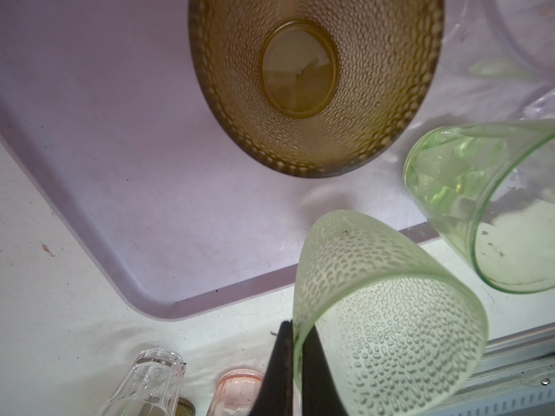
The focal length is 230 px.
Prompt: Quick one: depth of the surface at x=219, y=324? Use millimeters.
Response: about 219 mm

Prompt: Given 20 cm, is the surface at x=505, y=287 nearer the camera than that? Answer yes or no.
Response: yes

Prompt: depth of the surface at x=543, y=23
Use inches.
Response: about 4.8 in

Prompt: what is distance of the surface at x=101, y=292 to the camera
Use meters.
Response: about 0.202 m

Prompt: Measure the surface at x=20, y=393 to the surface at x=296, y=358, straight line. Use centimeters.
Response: about 33.6 cm

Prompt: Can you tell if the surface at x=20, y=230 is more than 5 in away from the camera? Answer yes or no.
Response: yes

